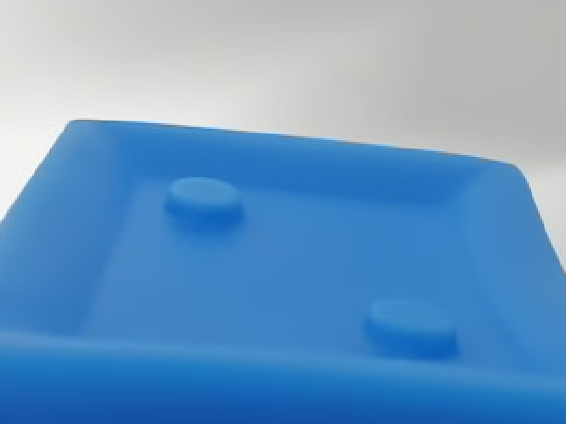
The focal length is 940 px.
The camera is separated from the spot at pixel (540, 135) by 207mm.
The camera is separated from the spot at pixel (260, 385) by 69mm.
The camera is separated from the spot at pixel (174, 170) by 98mm.
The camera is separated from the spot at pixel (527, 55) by 200mm.
